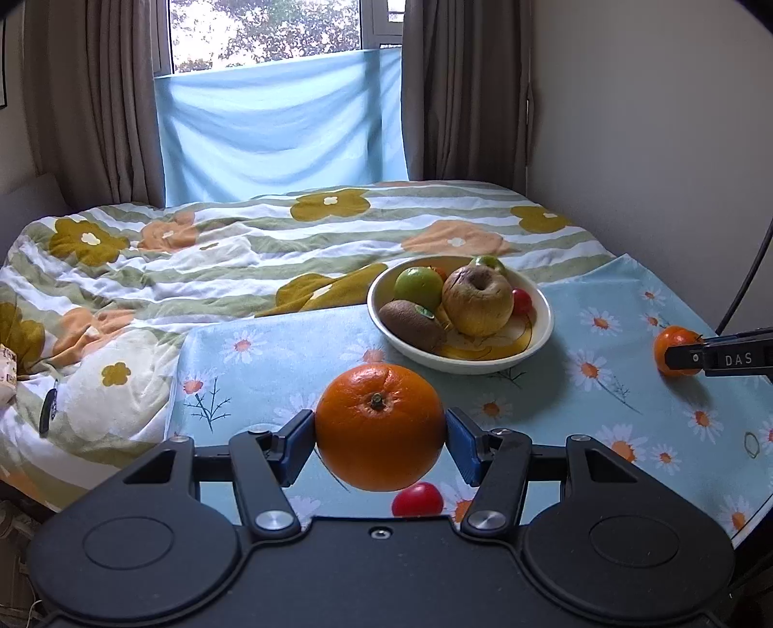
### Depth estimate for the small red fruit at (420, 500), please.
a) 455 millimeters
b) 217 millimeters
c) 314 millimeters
b

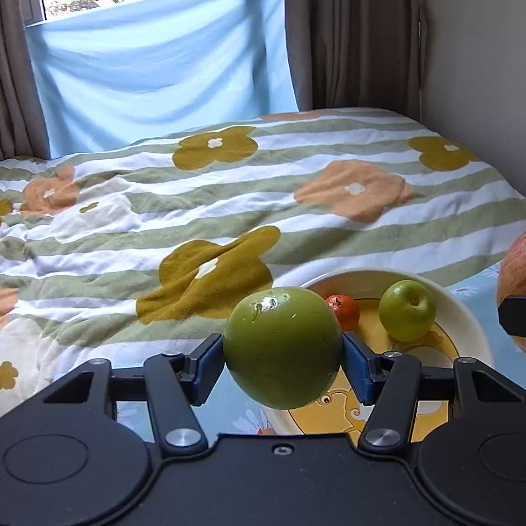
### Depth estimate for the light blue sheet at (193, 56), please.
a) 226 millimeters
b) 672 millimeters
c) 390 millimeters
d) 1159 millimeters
d

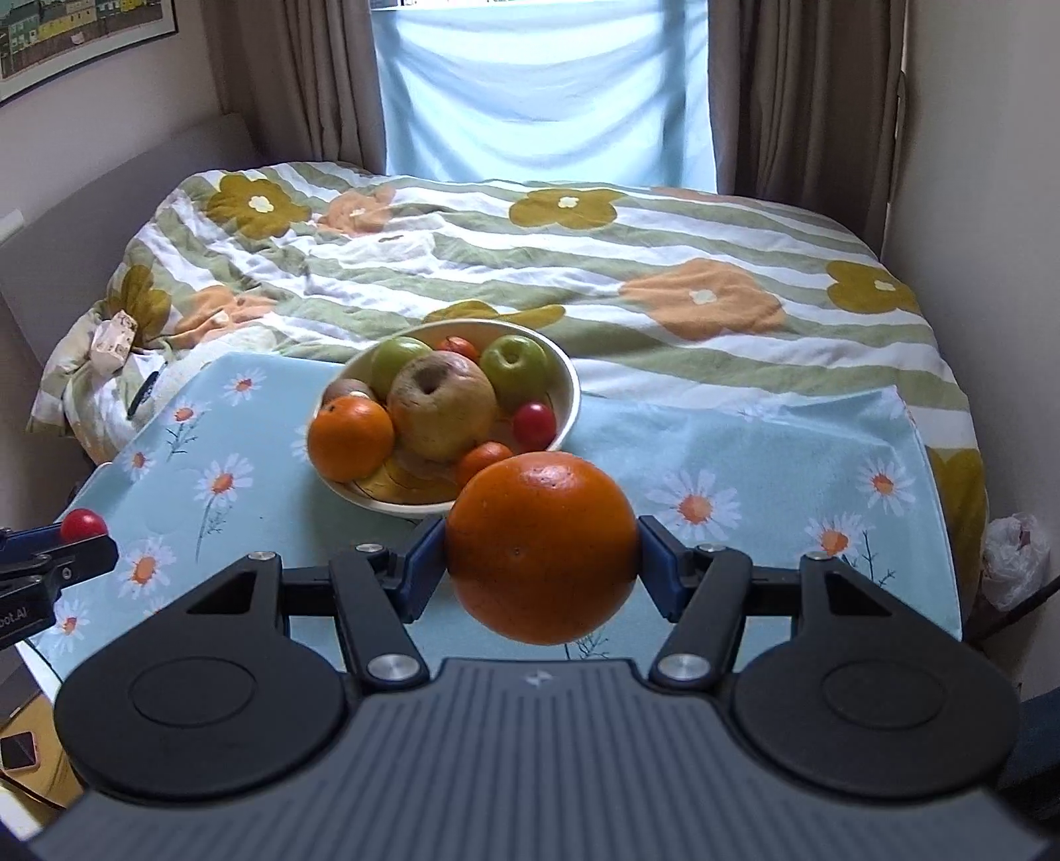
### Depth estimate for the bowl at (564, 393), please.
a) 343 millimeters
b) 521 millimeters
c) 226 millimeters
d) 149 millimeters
a

